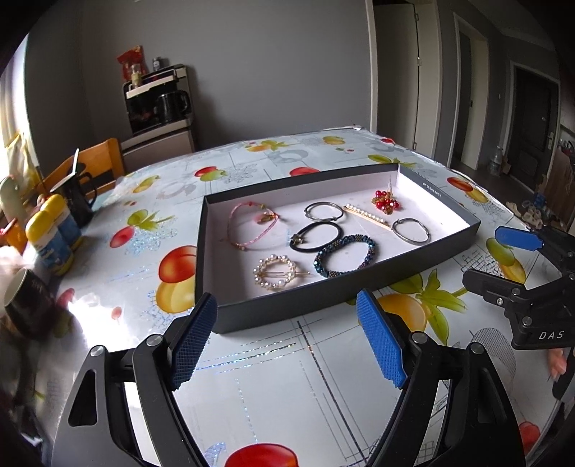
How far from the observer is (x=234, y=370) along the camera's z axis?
14.0 centimetres

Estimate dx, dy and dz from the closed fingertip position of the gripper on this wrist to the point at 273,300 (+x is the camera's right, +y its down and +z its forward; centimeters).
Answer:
(-1.0, 0.8, 1.7)

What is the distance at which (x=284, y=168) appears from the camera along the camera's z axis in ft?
1.326

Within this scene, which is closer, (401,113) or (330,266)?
(330,266)

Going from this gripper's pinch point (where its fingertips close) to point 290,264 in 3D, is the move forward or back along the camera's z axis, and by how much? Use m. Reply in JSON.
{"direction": "forward", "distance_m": 0.072}

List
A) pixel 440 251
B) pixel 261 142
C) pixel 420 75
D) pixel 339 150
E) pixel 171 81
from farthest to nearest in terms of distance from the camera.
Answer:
pixel 420 75 → pixel 171 81 → pixel 261 142 → pixel 339 150 → pixel 440 251

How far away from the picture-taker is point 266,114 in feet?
4.157

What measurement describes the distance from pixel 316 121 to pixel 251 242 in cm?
144.3

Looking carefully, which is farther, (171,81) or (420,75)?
(420,75)

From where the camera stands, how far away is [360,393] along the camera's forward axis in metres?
0.118

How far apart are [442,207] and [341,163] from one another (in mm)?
226

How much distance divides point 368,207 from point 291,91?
130.5 centimetres

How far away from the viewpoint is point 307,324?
16.7cm

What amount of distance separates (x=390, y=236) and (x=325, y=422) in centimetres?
19.8

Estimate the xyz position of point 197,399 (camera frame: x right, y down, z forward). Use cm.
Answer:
(-6.6, 11.7, 11.9)

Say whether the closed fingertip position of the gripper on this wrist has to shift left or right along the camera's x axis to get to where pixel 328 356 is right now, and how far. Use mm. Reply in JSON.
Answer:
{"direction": "right", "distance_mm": 30}

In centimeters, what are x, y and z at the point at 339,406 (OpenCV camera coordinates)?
(3.4, 11.2, 11.3)

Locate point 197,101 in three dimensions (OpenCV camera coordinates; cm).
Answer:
(-55.1, -82.8, 107.7)

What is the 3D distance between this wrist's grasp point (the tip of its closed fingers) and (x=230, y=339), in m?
0.071

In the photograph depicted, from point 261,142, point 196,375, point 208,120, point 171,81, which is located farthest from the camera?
point 208,120

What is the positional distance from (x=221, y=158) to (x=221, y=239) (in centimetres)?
32.2

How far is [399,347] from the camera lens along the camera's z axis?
0.066 metres

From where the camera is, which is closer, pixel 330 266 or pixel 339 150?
pixel 330 266

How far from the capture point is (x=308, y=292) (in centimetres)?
15.2

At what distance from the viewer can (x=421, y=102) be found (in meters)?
1.683

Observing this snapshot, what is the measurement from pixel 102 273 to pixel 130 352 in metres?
0.249

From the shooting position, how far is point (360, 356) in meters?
0.140
